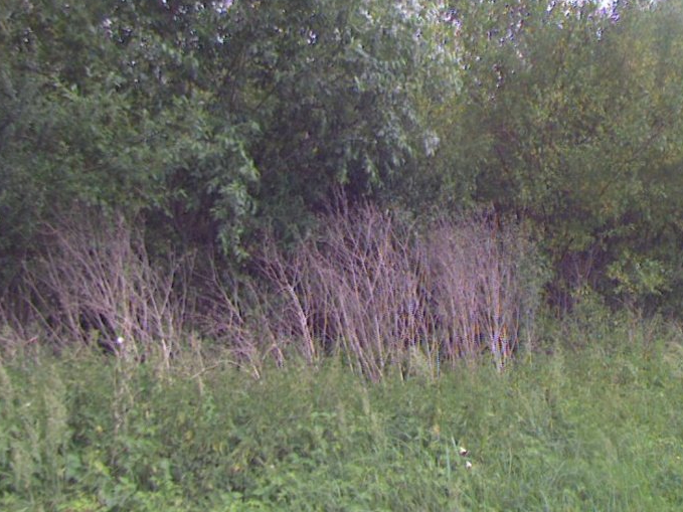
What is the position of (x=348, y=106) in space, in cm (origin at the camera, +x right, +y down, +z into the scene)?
(8, -148, 1034)

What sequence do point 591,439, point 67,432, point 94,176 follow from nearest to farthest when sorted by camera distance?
point 67,432 < point 591,439 < point 94,176

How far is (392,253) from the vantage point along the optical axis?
11.2 metres

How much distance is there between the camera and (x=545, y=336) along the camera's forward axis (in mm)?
11534

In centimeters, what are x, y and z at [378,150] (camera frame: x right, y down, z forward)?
(41, -109, 1083)

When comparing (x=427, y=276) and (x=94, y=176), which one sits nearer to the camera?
(x=94, y=176)

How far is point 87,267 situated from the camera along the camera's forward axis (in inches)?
328

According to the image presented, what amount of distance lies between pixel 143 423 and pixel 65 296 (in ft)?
11.1

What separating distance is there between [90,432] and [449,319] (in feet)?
18.5

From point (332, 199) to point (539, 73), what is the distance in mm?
3741

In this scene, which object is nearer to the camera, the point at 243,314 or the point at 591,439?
the point at 591,439

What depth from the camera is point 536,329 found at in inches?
435

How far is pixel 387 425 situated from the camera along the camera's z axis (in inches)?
262

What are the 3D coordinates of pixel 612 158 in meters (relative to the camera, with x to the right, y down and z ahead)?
(3.53, -1.22, 12.92)

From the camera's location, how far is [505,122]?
13.0m

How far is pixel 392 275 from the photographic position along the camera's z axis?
9.67 metres

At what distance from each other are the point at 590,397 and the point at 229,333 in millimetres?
3056

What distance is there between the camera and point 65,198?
9.45 meters

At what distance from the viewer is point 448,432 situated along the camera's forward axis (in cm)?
675

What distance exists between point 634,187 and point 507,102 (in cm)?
206

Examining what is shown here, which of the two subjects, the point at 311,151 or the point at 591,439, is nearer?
the point at 591,439

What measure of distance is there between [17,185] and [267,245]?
268cm

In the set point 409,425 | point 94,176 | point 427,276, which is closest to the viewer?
point 409,425
